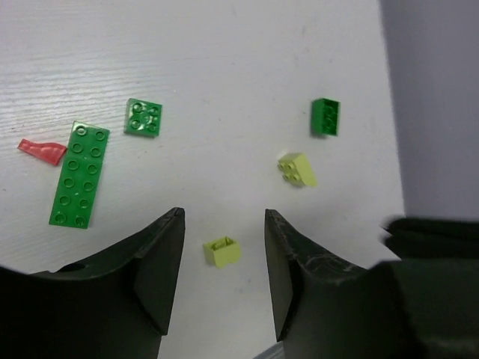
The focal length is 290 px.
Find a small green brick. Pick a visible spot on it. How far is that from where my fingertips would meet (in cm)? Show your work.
Where the fingertips would meet: pixel (223, 215), depth ≈ 14.9 cm
Small green brick: pixel (144, 115), depth ≈ 28.6 cm
Forward = object depth − fingertip depth = 28.6 − 14.9 = 13.7 cm
Right of the fingertips ≈ -8.2 cm
Down from the fingertips ≈ -8.2 cm
Distance = √(forward² + right² + down²) = √(13.7² + (-8.2)² + (-8.2)²) = 17.9 cm
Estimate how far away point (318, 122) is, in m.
0.40
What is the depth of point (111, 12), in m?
0.28
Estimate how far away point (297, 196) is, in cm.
40.7
